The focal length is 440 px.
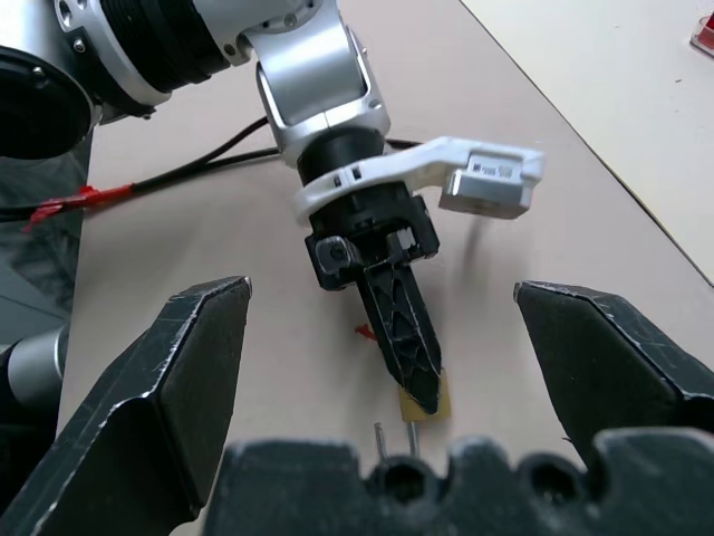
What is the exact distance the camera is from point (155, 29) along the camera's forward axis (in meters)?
0.188

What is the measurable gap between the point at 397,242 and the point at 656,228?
166 mm

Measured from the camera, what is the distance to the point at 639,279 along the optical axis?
231 millimetres

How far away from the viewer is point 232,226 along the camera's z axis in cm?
27.6

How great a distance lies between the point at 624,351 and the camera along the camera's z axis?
0.223ft

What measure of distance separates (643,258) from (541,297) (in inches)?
7.33

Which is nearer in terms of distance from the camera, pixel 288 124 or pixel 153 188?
pixel 288 124

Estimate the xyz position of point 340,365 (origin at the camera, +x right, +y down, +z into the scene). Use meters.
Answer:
(-0.006, 0.049, 0.222)

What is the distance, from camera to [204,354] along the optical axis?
0.239 feet

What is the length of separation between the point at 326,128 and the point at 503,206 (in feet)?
0.285

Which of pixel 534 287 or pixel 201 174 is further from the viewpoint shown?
pixel 201 174

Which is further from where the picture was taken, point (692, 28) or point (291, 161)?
point (692, 28)

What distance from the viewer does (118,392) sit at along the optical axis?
0.193 feet

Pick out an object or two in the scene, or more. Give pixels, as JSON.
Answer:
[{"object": "red scrap", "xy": [366, 329]}, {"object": "padlock", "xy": [442, 408]}]

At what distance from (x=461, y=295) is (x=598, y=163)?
137 millimetres

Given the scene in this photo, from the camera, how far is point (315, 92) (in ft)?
0.635

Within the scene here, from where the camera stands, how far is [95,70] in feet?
0.662

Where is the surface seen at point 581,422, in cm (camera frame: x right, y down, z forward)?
(4.2, 2.8, 7.9)
